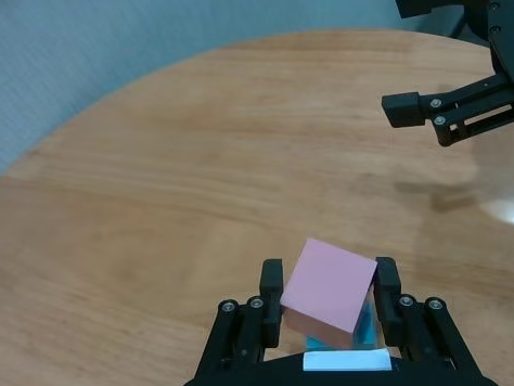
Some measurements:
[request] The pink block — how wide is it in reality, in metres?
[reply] 0.029 m
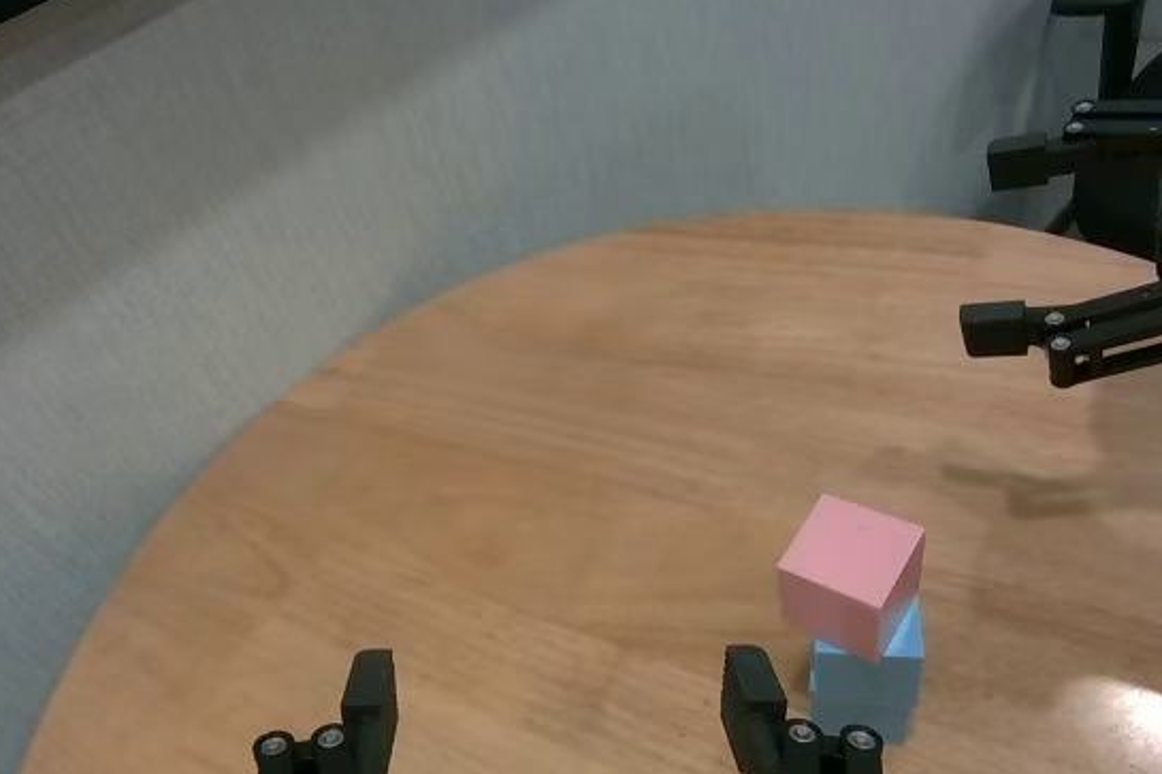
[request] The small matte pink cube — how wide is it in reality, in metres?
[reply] 0.038 m
